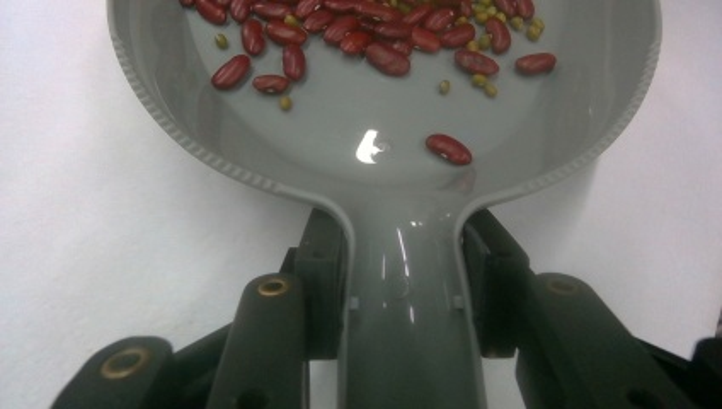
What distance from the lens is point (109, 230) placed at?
0.415 ft

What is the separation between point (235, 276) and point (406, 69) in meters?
0.096

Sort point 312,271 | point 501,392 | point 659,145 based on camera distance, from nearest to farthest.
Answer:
point 312,271 < point 501,392 < point 659,145

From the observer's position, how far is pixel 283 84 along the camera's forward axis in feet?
0.422

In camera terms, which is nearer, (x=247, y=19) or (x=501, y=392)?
(x=501, y=392)

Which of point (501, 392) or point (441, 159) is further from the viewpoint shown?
point (441, 159)

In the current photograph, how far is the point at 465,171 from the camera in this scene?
0.119 metres

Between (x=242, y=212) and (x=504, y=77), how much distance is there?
11.3cm

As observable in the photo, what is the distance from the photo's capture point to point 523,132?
0.129 metres

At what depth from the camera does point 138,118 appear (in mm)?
144

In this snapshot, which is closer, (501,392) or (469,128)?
(501,392)

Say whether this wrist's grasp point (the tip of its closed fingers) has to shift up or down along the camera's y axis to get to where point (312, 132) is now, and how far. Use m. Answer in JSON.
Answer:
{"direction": "up", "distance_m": 0.032}

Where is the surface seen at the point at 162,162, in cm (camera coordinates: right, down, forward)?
(-7.4, -1.6, 13.7)

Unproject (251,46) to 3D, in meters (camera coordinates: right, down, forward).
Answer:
(-0.040, -0.058, 0.134)

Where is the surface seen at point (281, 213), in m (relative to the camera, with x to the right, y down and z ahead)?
(-0.028, 0.003, 0.132)

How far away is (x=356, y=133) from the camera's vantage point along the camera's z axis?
127 mm

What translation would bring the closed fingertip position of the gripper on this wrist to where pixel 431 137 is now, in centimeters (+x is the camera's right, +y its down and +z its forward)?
(1.4, -3.0, 1.1)

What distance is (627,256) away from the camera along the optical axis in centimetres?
13.4

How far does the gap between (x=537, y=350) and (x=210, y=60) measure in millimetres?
136

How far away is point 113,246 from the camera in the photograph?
4.90 inches

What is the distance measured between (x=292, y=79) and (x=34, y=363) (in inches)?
4.73

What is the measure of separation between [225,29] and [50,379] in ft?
0.422

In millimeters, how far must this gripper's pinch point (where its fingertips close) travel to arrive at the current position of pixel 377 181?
16

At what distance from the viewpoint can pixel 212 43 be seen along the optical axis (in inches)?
5.39

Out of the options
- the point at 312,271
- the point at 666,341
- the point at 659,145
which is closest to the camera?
the point at 312,271

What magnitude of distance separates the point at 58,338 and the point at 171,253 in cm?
4.0

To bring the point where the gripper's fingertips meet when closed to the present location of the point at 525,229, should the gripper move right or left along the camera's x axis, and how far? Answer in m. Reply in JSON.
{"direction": "right", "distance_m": 0.051}
